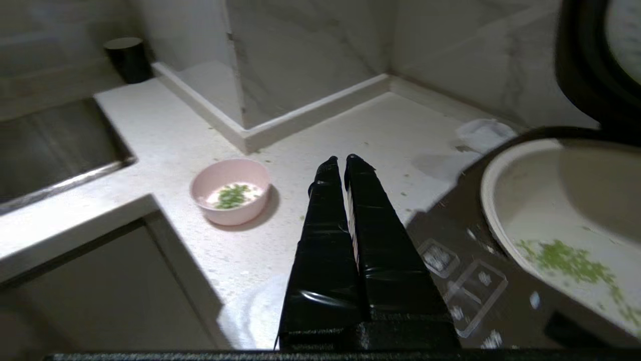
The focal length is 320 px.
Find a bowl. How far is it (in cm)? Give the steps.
Location: (235, 216)
Edges: (196, 204), (269, 180)
Apparent size = √((269 - 196)² + (204 - 180)²) = 77 px
Physical size ≈ 11.9 cm
Distance = focal length · physical size / apparent size = 320 · 11.9 / 77 = 49.5 cm
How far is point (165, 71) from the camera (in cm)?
79.4
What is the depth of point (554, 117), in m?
0.56
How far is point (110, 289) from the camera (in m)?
0.60
